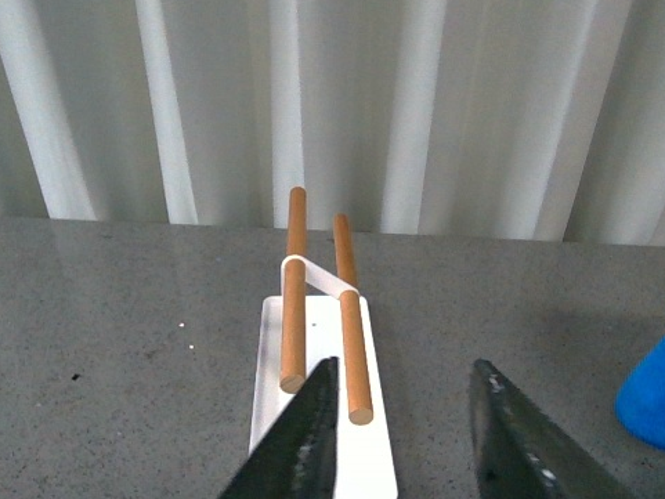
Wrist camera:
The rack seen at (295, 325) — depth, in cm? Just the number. 33.8
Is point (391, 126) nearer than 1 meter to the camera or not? yep
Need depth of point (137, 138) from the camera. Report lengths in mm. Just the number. 718
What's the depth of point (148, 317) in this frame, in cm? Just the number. 56.6
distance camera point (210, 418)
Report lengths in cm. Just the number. 45.1
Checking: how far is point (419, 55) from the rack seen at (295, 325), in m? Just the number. 0.390
